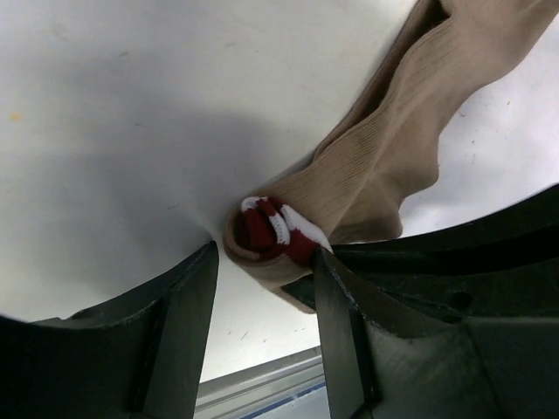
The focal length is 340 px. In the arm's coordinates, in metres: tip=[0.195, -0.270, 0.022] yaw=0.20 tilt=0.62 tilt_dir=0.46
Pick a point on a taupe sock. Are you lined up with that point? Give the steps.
Taupe sock: at (455, 45)
Spot straight below the gripper: (248, 233)
Gap right in the picture ≈ 0.099 m
Gap up in the picture ≈ 0.070 m
Picture right, in the arm's axes = (cos(yaw), sin(yaw)) = (cos(0.20), sin(0.20)) = (0.980, 0.199)
Picture up, in the arm's axes = (-sin(yaw), cos(yaw)) = (-0.199, 0.980)
Move = gap right · picture right + gap up · picture up = 0.099 · (0.980, 0.199) + 0.070 · (-0.199, 0.980) = (0.083, 0.088) m
Goal = tip + move = (0.195, -0.270) + (0.083, 0.088) = (0.278, -0.182) m
Length of the move = √(0.083² + 0.088²) = 0.121 m
Lined up (within 0.02 m)? 0.121 ≥ 0.02, so no
